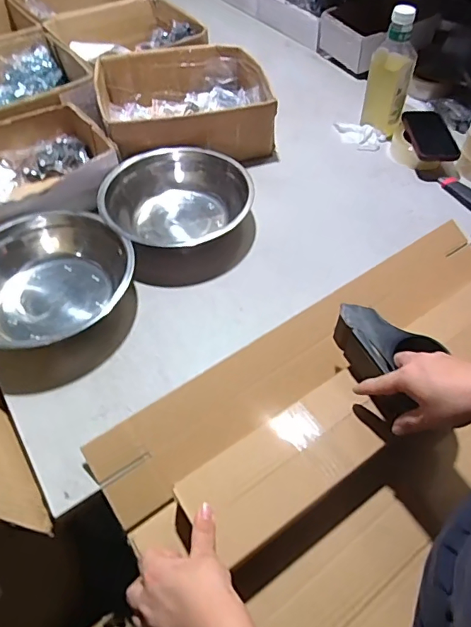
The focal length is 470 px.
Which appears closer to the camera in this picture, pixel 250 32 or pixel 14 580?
pixel 14 580

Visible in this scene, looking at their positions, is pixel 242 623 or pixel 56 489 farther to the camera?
pixel 56 489

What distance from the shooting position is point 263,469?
0.547 m

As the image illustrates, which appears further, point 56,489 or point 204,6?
point 204,6

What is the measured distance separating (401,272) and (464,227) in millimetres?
194

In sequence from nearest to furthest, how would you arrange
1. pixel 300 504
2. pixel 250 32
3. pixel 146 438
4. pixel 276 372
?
pixel 300 504 → pixel 146 438 → pixel 276 372 → pixel 250 32

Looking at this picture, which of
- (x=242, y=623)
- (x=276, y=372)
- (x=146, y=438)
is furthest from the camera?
(x=276, y=372)

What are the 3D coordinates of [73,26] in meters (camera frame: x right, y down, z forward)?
(-0.412, -0.735, 1.166)

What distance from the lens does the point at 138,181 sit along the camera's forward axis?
2.645ft

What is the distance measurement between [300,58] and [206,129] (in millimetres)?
601

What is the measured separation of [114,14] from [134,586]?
50.35 inches

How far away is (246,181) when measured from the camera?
819 millimetres

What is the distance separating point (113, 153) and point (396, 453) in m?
0.647

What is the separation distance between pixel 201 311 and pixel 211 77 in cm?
63.3

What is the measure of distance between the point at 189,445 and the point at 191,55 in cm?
84.0

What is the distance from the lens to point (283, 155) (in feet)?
3.134

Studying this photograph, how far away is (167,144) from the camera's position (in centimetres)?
86.1

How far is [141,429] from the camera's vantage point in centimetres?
59.1

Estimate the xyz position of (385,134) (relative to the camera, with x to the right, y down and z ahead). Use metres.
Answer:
(0.326, -0.389, 0.971)

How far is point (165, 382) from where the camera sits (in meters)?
0.640

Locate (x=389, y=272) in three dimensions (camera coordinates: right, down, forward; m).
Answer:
(0.239, -0.065, 0.711)

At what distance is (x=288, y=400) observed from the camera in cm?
65.3

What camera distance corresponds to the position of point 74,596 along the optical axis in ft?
2.466
